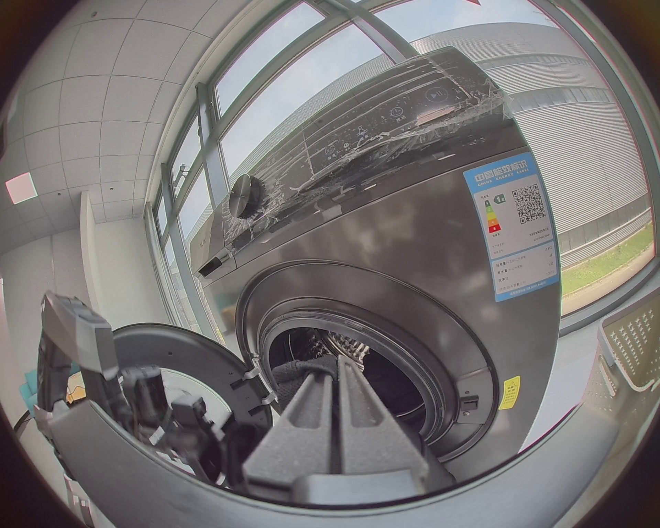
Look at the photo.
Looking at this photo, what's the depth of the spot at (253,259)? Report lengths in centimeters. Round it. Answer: 24
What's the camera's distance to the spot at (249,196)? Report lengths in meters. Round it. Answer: 0.20
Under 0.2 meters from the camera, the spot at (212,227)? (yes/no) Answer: No.
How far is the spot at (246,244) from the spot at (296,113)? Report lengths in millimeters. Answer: 1129
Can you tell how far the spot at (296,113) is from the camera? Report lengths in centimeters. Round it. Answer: 90
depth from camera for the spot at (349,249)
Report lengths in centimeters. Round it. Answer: 17
